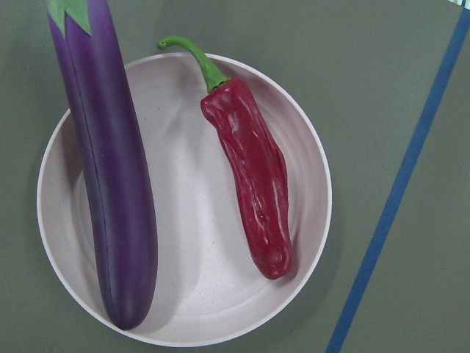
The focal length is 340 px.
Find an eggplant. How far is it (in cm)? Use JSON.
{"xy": [116, 176], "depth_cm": 21.4}
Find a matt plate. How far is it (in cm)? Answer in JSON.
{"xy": [213, 297], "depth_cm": 25.0}
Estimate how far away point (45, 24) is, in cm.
26.6
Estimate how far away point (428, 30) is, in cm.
27.0
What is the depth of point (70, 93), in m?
0.208
